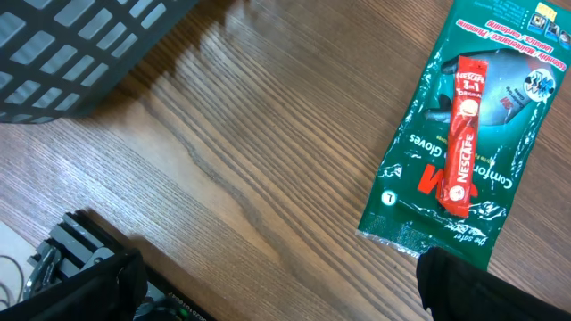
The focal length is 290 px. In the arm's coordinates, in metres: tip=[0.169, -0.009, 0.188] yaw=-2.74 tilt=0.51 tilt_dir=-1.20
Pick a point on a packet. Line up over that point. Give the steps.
Packet: pixel (510, 34)
Going straight down, the gripper lands at: (281, 204)
Error right in the picture ≈ 0.232 m
Error up in the picture ≈ 0.176 m
Picture right, in the arm's axes = (cos(yaw), sin(yaw)) = (cos(-2.74), sin(-2.74)) = (-0.920, -0.391)
Picture up, in the arm's axes = (-sin(yaw), cos(yaw)) = (0.391, -0.920)
Move = error right × picture right + error up × picture up = 0.232 × (-0.920, -0.391) + 0.176 × (0.391, -0.920) = (-0.145, -0.253) m
Target = tip + move = (0.169, -0.009) + (-0.145, -0.253) = (0.024, -0.262) m
Distance to move = √((-0.145)² + (-0.253)²) = 0.292 m
Lined up to begin with (within 0.02 m)? 0.292 ≥ 0.02, so no
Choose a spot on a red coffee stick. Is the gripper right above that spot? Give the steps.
Red coffee stick: pixel (473, 68)
Going straight down, the gripper lands at: (281, 204)
Error right in the picture ≈ 0.192 m
Error up in the picture ≈ 0.139 m
Picture right, in the arm's axes = (cos(yaw), sin(yaw)) = (cos(-2.74), sin(-2.74)) = (-0.920, -0.391)
Picture up, in the arm's axes = (-sin(yaw), cos(yaw)) = (0.391, -0.920)
Move = error right × picture right + error up × picture up = 0.192 × (-0.920, -0.391) + 0.139 × (0.391, -0.920) = (-0.122, -0.203) m
Target = tip + move = (0.169, -0.009) + (-0.122, -0.203) = (0.047, -0.212) m
Distance to move = √((-0.122)² + (-0.203)²) = 0.237 m
Lined up (within 0.02 m)? 0.237 ≥ 0.02, so no
